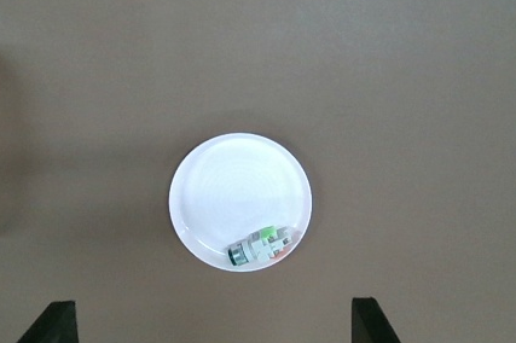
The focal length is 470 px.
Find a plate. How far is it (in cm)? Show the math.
Position in the image: (238, 185)
Opposite edges: (169, 202), (311, 202)
Apparent span = 311 - 169 = 142 px
Real span ≈ 18.3 cm
Depth = focal length * real span / apparent span = 470 * 18.3 / 142 = 60.6 cm
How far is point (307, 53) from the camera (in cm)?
59.3
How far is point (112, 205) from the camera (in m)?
0.626
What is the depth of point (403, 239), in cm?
62.3
